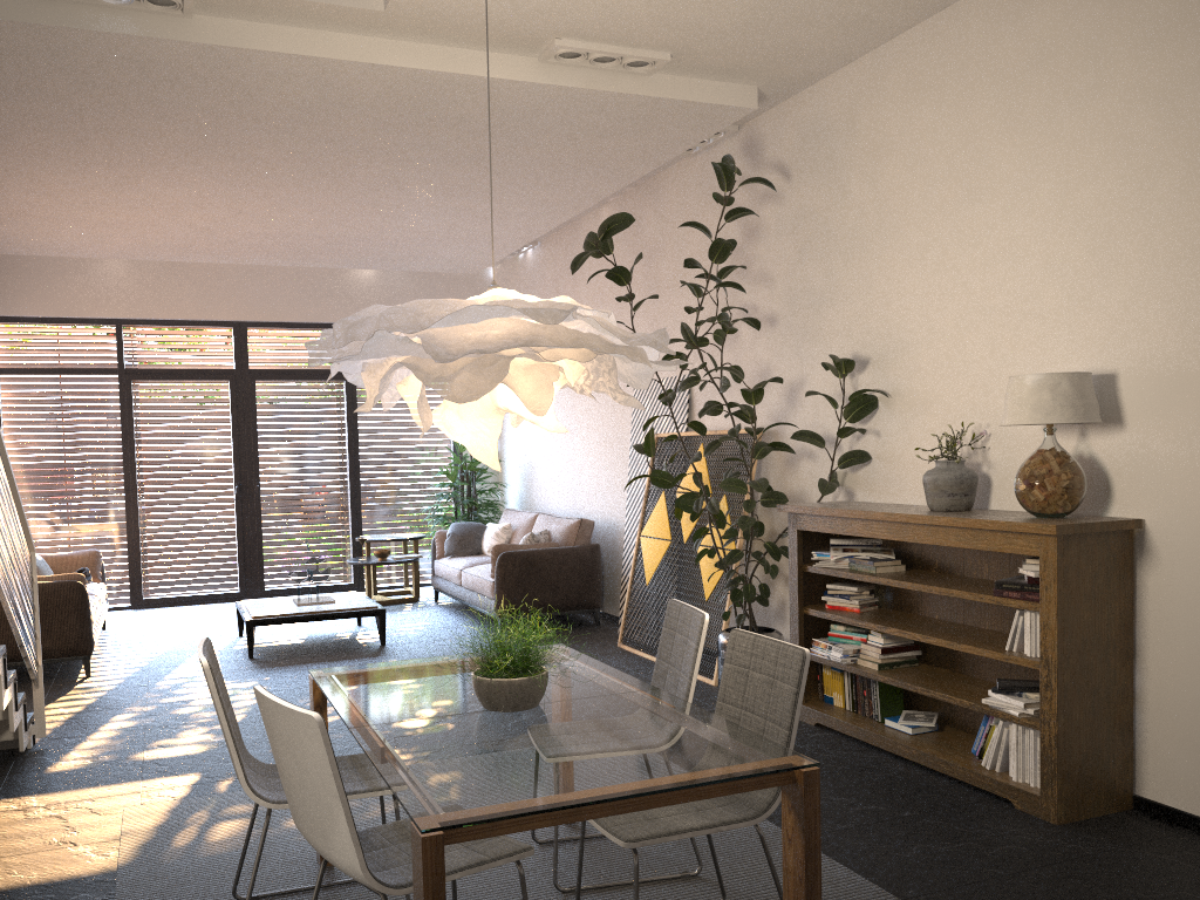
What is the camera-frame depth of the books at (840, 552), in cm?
550.8
